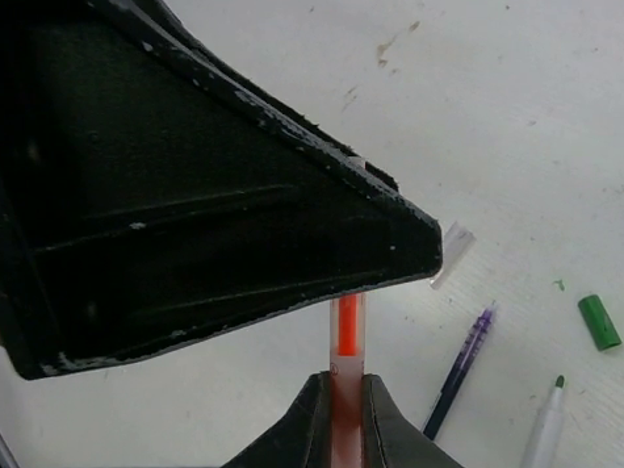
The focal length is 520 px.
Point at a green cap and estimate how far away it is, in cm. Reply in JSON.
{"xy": [593, 309], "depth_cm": 28.8}
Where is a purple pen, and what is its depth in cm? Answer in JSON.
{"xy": [481, 325], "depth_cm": 31.3}
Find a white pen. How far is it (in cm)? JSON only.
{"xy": [545, 434], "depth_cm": 28.6}
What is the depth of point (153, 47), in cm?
8.4
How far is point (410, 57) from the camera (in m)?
0.397
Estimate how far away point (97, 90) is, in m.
0.088
